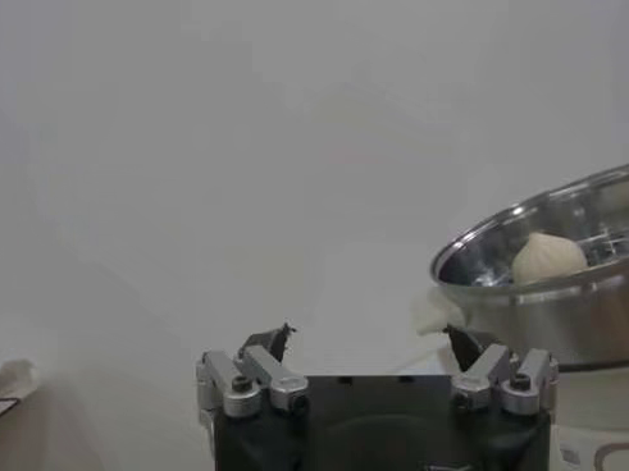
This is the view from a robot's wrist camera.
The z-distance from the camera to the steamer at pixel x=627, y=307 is 0.248 m.
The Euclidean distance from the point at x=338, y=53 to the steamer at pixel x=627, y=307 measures 0.532 m.
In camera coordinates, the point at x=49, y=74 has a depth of 0.641 m.
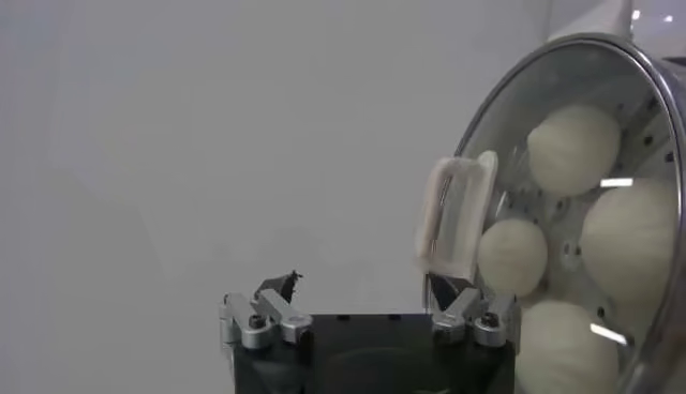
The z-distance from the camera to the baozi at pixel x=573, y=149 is 0.315 m.
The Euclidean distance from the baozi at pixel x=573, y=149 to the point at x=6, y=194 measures 0.708 m.
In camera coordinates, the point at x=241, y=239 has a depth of 0.543 m.
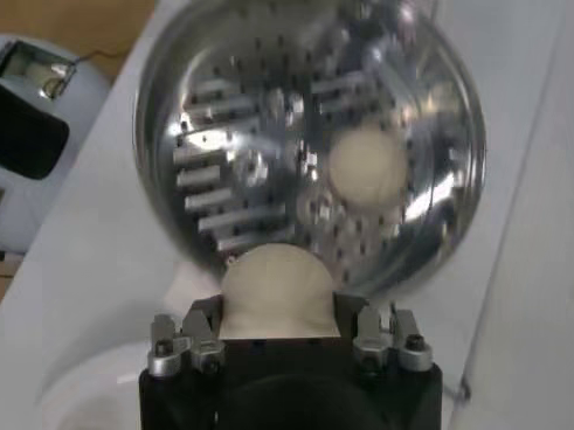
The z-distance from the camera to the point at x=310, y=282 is 0.236 m.
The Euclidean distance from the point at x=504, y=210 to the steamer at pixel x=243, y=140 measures 0.421 m.
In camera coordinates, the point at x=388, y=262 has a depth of 0.365 m.
